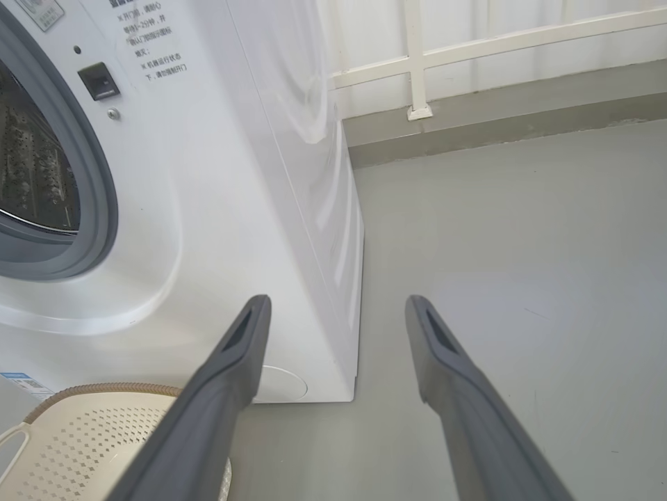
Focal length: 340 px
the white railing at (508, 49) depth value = 0.84m
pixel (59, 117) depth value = 0.24m
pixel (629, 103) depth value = 0.80m
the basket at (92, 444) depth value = 0.48m
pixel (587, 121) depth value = 0.85m
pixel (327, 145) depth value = 0.44m
